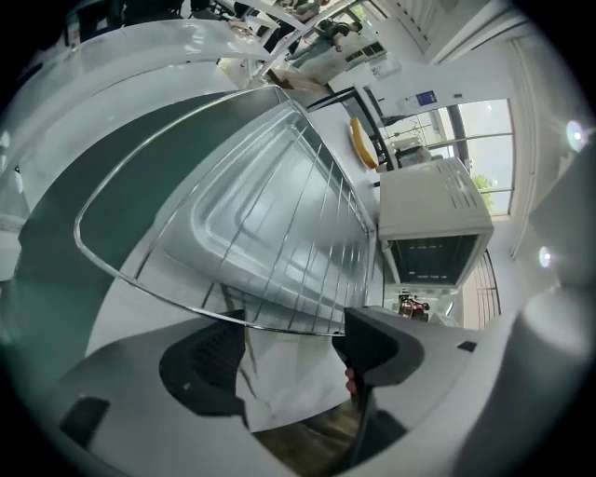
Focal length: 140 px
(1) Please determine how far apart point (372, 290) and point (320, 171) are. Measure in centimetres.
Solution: about 29.8 centimetres
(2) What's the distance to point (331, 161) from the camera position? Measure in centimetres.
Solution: about 20.0 centimetres
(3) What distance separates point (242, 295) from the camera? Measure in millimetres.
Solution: about 109 millimetres
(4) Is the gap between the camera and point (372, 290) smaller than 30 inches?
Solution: yes
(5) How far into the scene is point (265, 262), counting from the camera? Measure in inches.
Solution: about 5.0 inches
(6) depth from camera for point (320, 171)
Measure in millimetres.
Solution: about 197 millimetres
